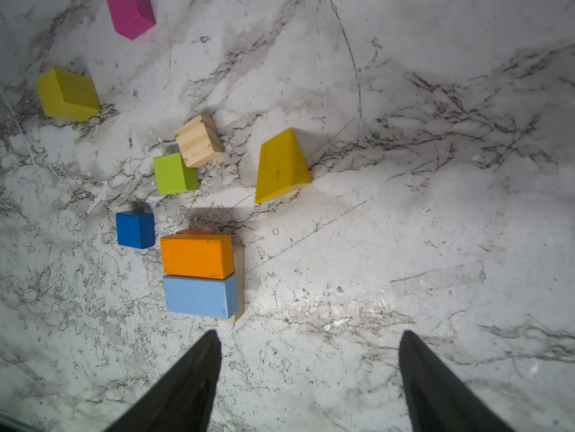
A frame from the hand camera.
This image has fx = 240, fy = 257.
<question>If someone looks at a mirrored copy of this photo, which side, right or left, should they search for the blue cube at (x=135, y=222)?</question>
<answer>right</answer>
<question>Going sideways from the left border of the picture to the large yellow wedge-like block at (x=68, y=95), would the path cross the green cube at (x=175, y=177)'s horizontal position?</question>
<answer>no</answer>
<question>To put the tan cube at (x=197, y=137) on the opposite side of the large yellow wedge-like block at (x=68, y=95) in the camera's view, should it be moved right or left?</question>
<answer>left</answer>
<question>Which image half, right or left, should the arm drop a lid in so it shares a side with the blue cube at (x=135, y=222)?</question>
<answer>left</answer>
